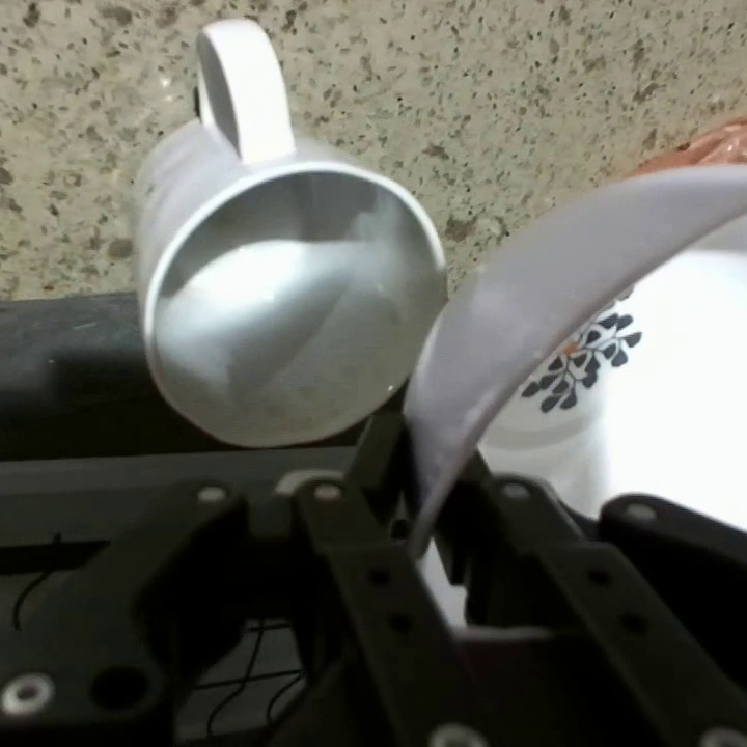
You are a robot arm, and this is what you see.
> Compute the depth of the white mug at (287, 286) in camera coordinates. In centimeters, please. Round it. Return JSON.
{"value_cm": 34}
